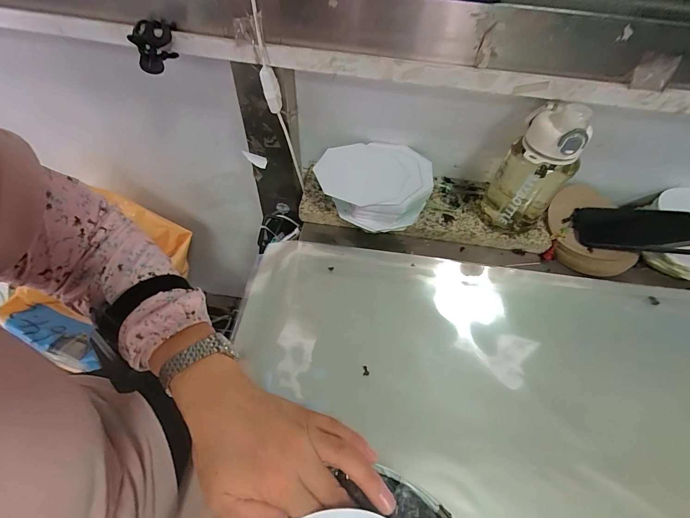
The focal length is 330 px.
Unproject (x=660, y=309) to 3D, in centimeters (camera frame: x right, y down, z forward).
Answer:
(44.4, 7.1, 46.8)

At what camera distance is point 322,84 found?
500mm

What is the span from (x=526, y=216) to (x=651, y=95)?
0.651 feet

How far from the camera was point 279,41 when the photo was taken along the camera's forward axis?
1.380 feet

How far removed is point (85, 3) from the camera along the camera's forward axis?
41.7cm

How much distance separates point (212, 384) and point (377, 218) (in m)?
0.335

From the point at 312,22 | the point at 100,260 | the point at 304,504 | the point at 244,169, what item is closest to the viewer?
the point at 304,504

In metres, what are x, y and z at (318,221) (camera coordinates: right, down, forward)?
(-0.043, -0.063, 0.552)

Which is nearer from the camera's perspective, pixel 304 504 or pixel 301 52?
pixel 304 504

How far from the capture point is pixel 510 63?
0.410 m

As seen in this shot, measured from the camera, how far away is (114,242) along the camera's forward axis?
0.306 m

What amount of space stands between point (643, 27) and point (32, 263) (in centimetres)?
63.6

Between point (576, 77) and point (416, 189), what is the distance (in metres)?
0.233

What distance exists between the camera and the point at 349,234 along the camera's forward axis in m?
0.573

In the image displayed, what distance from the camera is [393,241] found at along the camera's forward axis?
1.855ft

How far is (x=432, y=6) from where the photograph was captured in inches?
14.76

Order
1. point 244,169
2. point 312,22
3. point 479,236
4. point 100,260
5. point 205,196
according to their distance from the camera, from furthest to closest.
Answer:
point 205,196 > point 244,169 > point 479,236 > point 312,22 > point 100,260

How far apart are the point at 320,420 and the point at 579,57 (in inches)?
19.48

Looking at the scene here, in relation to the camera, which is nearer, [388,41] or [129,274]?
[129,274]

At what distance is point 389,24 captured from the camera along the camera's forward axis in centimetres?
39.5

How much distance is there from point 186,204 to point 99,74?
0.282 m

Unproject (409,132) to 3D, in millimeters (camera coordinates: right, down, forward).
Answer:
(106, -208, 546)

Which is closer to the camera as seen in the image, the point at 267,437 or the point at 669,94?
the point at 267,437
